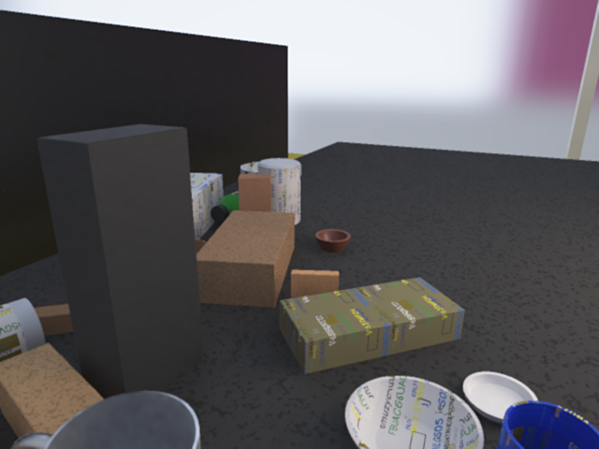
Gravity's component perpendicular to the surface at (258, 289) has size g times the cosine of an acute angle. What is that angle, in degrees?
roughly 90°
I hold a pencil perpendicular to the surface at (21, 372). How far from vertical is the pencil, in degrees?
roughly 0°
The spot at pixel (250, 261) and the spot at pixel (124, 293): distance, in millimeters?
roughly 188 mm
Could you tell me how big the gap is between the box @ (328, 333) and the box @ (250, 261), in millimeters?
roughly 43 mm
